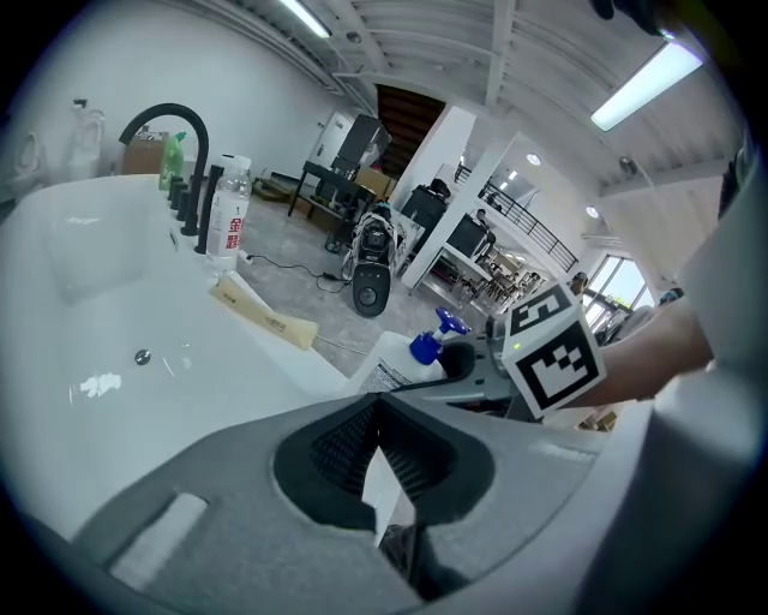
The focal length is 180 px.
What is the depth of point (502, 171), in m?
5.367
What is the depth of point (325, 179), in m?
2.194
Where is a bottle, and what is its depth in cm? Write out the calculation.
Position in the image: (399, 362)
Edges: (390, 332), (414, 383)
Apparent size = √((414 − 390)² + (383 − 332)²) = 56 px
Real size ≈ 6.0 cm
Depth = focal length × real size / apparent size = 180 × 6.0 / 56 = 19.3 cm
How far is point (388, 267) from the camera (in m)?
1.459
